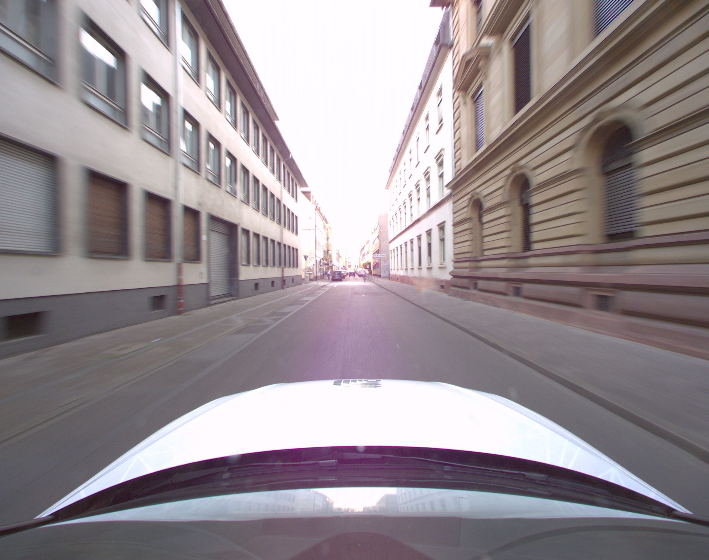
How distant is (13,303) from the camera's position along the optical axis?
16.9 ft

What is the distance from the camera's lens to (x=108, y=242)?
740 centimetres

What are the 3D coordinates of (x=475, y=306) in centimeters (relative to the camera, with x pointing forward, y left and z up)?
(1106, -457, -97)

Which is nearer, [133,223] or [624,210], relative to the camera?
[624,210]

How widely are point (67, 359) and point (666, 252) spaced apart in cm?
1064

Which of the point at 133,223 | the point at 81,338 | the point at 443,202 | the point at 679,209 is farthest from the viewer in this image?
the point at 443,202

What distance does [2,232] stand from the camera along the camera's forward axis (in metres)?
5.10

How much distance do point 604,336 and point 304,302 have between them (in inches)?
484

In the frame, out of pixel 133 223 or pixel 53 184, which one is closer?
pixel 53 184

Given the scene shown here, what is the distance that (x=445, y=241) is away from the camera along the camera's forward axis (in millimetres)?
17385

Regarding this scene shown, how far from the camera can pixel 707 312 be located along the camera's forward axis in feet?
14.2

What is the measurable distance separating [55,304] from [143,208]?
3497 mm

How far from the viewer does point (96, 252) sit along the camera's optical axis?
6939 mm

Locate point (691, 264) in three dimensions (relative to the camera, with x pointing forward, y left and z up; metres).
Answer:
(4.65, -5.36, 0.25)

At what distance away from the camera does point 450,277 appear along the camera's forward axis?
16704mm

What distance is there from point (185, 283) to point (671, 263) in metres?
12.7

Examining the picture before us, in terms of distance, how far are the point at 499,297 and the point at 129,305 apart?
11.5 metres

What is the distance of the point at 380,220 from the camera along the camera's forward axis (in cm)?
6183

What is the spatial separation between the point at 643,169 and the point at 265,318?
410 inches

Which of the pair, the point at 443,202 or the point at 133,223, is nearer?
the point at 133,223

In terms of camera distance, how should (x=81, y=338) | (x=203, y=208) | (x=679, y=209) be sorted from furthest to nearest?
1. (x=203, y=208)
2. (x=81, y=338)
3. (x=679, y=209)

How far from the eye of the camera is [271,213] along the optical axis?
2165 cm

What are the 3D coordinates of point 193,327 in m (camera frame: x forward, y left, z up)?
(8.33, 4.60, -1.33)
